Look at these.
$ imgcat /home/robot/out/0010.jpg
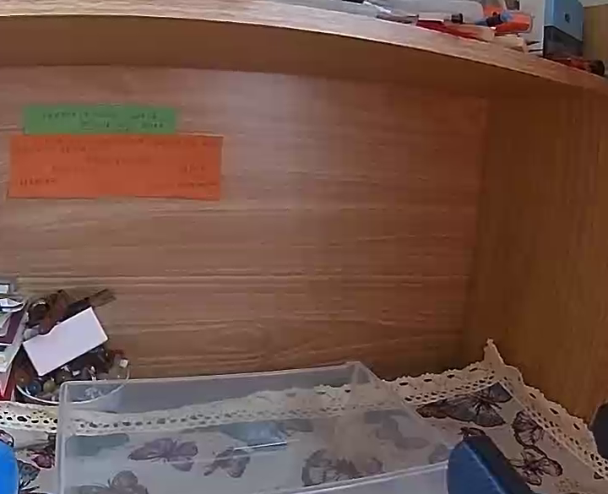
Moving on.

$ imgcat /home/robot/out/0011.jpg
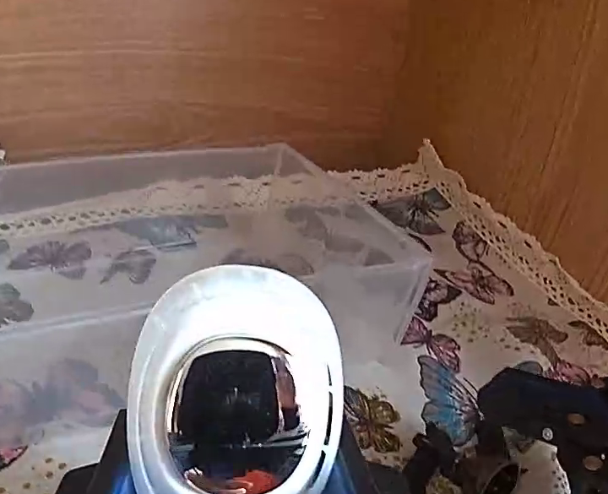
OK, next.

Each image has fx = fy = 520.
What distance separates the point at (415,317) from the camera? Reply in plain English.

Estimated at 35.6 cm.

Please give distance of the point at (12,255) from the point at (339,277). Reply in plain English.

Straight line: 22.8 cm.

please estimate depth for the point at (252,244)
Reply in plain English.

It's roughly 39.3 cm from the lens.

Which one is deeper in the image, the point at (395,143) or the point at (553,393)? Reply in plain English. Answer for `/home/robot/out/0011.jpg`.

The point at (395,143), I'd say.

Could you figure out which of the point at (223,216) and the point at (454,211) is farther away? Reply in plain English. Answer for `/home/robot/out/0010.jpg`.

I'd go with the point at (454,211).

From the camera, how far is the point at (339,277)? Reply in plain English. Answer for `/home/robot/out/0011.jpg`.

It's roughly 24.4 cm from the lens.

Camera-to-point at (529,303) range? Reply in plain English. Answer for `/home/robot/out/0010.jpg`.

Close to 52.5 cm.

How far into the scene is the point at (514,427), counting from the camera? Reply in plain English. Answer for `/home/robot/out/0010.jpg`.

49.1 cm from the camera.

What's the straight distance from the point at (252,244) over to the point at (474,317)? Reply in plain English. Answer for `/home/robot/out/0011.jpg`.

I get 17.7 cm.

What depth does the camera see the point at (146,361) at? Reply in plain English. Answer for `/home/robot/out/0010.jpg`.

I'd estimate 51.5 cm.

